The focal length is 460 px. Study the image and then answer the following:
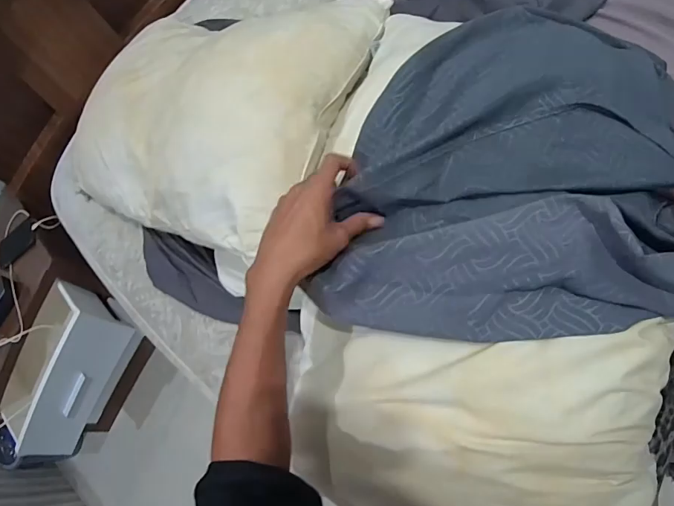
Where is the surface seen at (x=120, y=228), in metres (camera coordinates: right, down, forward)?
(-0.454, -0.040, 0.875)

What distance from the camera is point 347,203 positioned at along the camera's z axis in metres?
0.430

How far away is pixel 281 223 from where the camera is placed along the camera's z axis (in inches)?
15.82

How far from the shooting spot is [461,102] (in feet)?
1.387

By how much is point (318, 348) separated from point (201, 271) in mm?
337

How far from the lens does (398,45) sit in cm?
53.5

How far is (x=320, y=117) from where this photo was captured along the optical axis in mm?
584

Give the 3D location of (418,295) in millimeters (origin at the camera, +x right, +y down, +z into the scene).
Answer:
(74, 40, 420)

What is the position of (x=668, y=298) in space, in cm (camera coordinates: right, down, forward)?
(29.5, 5.0, 33.6)

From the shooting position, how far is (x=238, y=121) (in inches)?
21.64

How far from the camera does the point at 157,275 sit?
799 mm

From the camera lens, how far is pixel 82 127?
0.817m

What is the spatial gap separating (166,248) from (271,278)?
19.26 inches

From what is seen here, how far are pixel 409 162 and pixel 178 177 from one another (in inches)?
14.06

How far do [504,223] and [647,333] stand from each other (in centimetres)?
16.8

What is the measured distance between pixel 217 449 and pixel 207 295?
1.302 feet

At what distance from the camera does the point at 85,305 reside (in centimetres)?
106.8

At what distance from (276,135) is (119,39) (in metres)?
0.704
